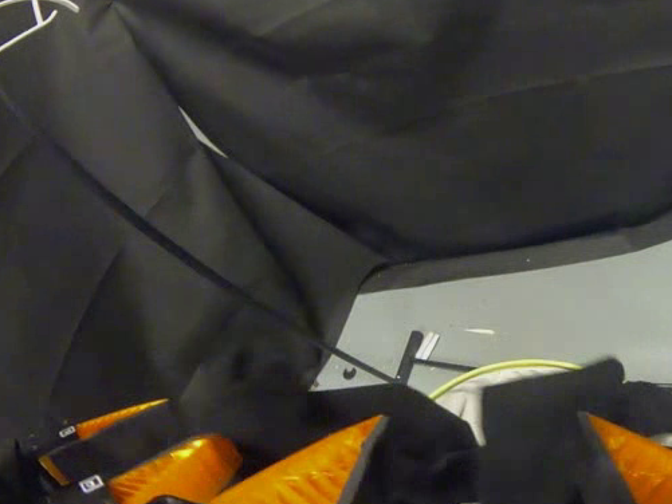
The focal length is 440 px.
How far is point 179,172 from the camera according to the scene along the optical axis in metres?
0.864

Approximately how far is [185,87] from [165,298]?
0.492m

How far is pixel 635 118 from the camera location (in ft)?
1.949

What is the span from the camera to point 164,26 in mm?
735

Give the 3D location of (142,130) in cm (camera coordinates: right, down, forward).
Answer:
(-42.4, -26.8, 80.0)

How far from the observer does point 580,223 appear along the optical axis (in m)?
0.795

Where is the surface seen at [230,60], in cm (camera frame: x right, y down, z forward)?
(-24.1, -41.3, 76.4)

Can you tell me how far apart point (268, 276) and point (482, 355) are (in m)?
0.512

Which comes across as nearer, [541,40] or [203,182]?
[541,40]

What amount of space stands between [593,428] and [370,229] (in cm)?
82.1

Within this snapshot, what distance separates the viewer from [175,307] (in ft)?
2.949

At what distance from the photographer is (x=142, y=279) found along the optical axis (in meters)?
0.851

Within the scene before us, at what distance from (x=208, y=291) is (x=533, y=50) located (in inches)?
32.80

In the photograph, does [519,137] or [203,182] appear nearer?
[519,137]

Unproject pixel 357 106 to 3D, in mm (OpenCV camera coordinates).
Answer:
(25, -298, 746)

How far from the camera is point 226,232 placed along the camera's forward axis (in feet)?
2.981

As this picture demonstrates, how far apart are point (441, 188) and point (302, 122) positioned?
31.3 cm

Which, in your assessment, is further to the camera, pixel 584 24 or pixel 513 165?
pixel 513 165

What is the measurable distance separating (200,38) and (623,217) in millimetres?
990

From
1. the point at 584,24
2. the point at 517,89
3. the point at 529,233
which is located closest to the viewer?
the point at 584,24

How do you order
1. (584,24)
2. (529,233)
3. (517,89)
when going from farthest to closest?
(529,233), (517,89), (584,24)

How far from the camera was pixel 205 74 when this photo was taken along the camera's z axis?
0.792 meters

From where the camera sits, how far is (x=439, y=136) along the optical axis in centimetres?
73.8
